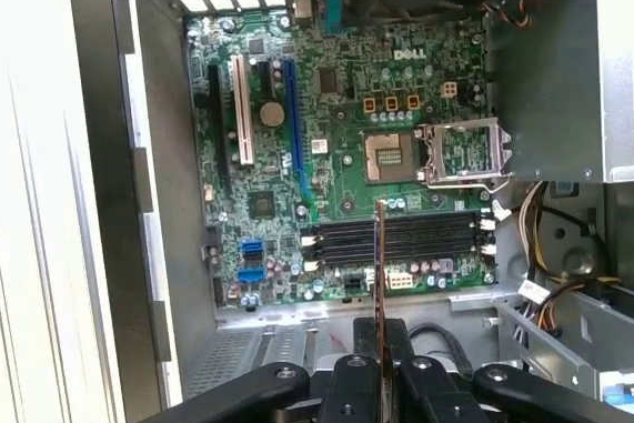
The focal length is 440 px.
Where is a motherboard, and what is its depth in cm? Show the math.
Location: (321, 124)
Edge pixels: (199, 164), (493, 141)
Apparent size = sqrt((493 - 199)^2 + (164 - 141)^2) = 295 px
Actual size: about 24.4 cm
Depth = focal length * actual size / apparent size = 440 * 24.4 / 295 = 36.4 cm
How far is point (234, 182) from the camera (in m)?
0.367
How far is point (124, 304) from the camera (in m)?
0.216
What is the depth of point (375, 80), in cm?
36.5
